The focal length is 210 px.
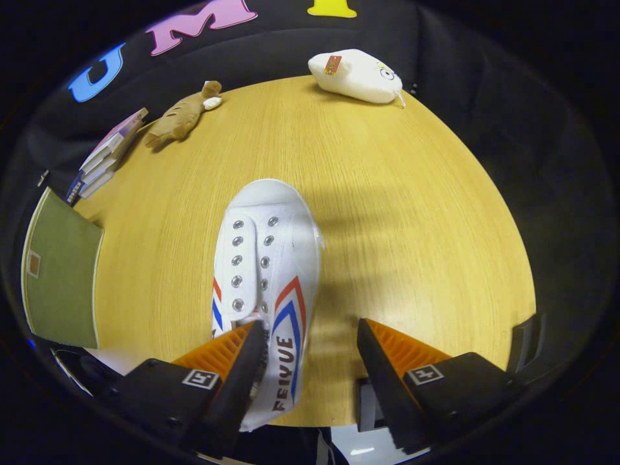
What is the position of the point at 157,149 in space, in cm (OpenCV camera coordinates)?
(-35.4, -22.7, 36.4)

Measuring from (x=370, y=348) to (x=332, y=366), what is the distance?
6.9 centimetres

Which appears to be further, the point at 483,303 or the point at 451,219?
the point at 451,219

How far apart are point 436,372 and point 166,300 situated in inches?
10.43

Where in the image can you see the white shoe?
(270, 258)

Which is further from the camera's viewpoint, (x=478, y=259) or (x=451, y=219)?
(x=451, y=219)

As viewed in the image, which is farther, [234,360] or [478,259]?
[478,259]

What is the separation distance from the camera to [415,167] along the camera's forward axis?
0.228m

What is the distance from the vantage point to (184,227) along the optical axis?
0.781 ft

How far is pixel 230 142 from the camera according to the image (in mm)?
308

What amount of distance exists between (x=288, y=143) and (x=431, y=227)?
8.91 inches

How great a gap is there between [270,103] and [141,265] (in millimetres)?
417

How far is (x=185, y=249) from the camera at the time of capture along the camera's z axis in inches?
8.76

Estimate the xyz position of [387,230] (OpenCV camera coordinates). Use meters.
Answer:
(0.075, -0.002, 0.197)

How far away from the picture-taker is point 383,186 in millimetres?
221

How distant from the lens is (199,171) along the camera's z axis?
284mm

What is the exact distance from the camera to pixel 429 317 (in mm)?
153

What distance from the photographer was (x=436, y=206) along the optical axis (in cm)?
20.1

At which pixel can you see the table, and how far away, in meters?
(409, 213), 0.202 meters
